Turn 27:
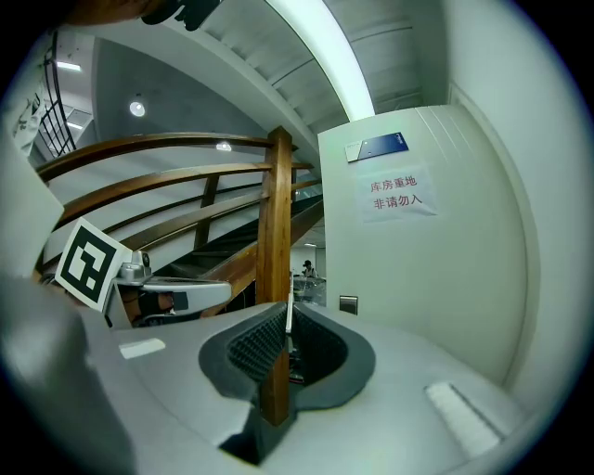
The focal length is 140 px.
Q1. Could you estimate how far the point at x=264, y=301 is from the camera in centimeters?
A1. Its depth is about 74.8 cm.

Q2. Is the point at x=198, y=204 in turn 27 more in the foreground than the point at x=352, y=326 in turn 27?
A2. No

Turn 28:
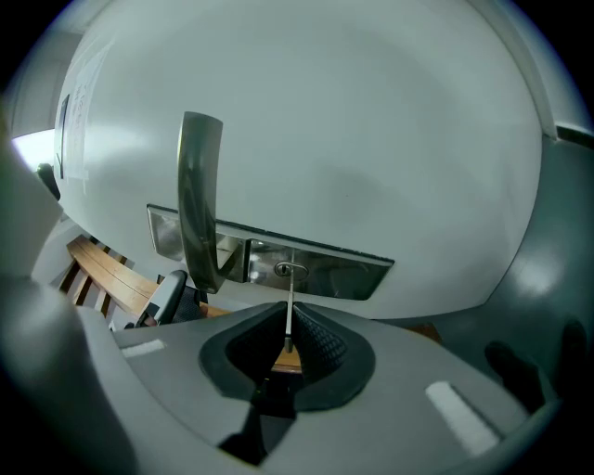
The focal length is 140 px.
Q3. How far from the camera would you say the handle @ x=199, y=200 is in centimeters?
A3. Looks like 6.7 cm.

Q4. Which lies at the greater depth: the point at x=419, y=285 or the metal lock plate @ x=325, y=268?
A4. The point at x=419, y=285 is farther.

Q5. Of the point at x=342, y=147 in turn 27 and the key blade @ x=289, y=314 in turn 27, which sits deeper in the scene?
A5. That would be the point at x=342, y=147 in turn 27.

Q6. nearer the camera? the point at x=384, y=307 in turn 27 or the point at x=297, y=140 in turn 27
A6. The point at x=384, y=307 in turn 27 is the nearer one.

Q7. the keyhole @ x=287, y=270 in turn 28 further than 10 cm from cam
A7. Yes

